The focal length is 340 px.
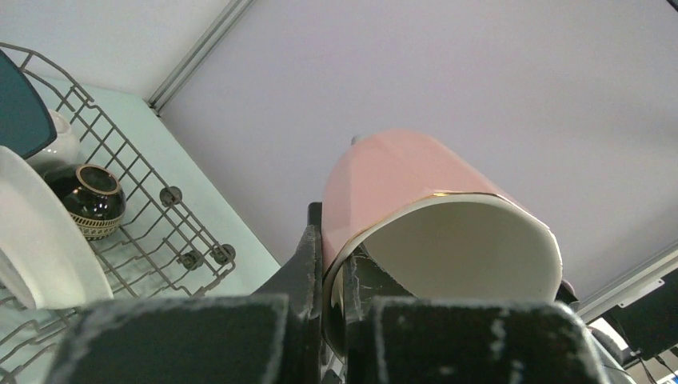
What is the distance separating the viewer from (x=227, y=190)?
34.81 inches

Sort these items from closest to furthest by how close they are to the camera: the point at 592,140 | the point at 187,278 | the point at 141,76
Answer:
the point at 187,278, the point at 592,140, the point at 141,76

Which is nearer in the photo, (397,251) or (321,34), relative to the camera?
(397,251)

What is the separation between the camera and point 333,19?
78.0 cm

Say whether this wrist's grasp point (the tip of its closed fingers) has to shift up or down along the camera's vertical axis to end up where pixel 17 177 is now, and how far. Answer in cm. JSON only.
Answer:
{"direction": "up", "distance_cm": 3.0}

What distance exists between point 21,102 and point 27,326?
9.05 inches

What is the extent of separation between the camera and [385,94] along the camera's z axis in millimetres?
775

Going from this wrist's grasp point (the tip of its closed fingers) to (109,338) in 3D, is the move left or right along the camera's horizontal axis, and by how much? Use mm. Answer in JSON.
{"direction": "left", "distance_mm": 19}

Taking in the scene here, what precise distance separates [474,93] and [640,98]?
31.0 cm

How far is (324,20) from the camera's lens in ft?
2.574

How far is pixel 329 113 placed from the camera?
0.807 m

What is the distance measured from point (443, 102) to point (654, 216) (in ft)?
1.577

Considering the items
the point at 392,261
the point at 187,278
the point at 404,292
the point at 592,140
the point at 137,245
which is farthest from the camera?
the point at 592,140

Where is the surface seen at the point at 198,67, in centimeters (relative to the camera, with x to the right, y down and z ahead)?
(-36.1, -31.6, 86.2)

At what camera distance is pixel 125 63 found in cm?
71.7

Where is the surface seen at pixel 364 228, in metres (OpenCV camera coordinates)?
(0.007, 0.011, 0.102)

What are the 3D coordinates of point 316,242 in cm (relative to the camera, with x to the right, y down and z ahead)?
(-0.9, 1.7, 12.1)

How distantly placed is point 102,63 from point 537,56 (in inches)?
34.65

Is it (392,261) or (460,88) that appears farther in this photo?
(460,88)

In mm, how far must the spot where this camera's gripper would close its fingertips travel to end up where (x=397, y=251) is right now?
36

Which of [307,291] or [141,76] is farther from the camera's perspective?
[141,76]

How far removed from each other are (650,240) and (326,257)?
34.01 inches

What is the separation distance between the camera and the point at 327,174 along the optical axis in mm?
826

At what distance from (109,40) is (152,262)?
451 mm

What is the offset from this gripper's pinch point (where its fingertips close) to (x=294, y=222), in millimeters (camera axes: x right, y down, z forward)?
(-114, 55, 706)

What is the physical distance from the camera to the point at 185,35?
2.546 feet

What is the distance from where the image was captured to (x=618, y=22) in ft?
2.166
